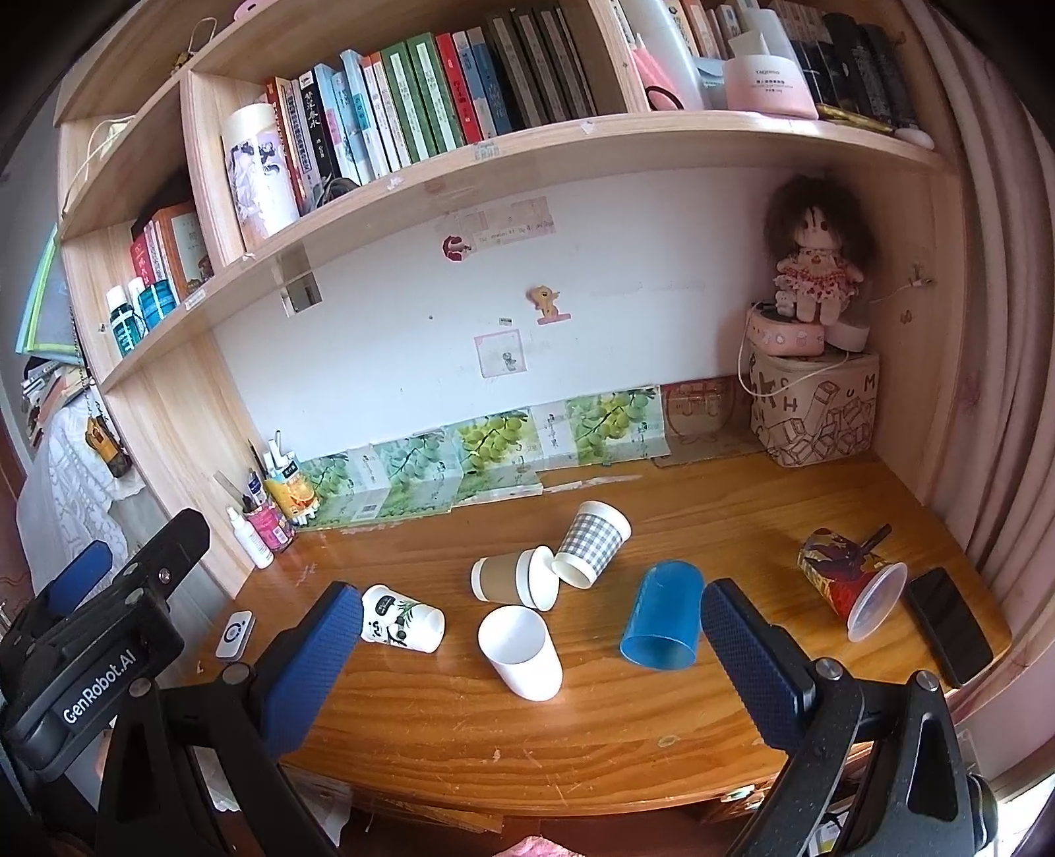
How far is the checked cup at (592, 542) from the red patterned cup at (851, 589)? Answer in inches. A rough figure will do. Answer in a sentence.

The distance separating the checked cup at (592, 542) and the red patterned cup at (851, 589) is roughly 11 in.

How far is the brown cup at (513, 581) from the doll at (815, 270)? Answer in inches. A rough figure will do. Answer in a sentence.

The distance separating the brown cup at (513, 581) and the doll at (815, 270) is roughly 22 in.

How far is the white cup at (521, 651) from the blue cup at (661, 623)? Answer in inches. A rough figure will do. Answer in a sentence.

The distance separating the white cup at (521, 651) and the blue cup at (661, 623) is roughly 5 in.

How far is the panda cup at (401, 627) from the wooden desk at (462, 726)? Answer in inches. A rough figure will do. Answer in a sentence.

The distance separating the panda cup at (401, 627) and the wooden desk at (462, 726) is roughly 5 in.

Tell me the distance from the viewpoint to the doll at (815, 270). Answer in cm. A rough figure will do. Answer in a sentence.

Along the camera's viewing axis, the doll at (815, 270) is 41 cm out.

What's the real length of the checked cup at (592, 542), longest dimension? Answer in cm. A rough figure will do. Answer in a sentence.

At its longest, the checked cup at (592, 542) measures roughly 10 cm.

